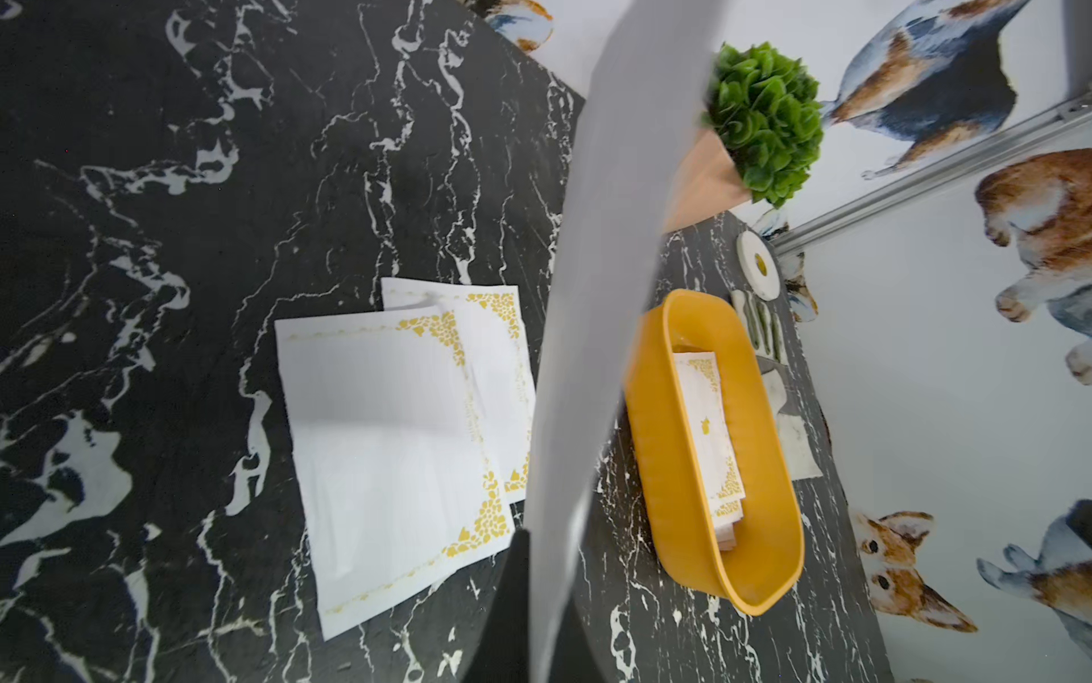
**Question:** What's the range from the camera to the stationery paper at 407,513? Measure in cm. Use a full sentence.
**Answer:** Measured from the camera, the stationery paper at 407,513 is 20.2 cm away.

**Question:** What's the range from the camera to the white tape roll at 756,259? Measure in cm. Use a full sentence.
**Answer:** Measured from the camera, the white tape roll at 756,259 is 66.9 cm away.

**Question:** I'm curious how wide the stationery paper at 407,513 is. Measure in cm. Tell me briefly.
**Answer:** The stationery paper at 407,513 is approximately 9.8 cm in width.

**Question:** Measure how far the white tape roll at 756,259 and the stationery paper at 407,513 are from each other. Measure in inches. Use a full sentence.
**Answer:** As the crow flies, the white tape roll at 756,259 to the stationery paper at 407,513 is 27.1 in.

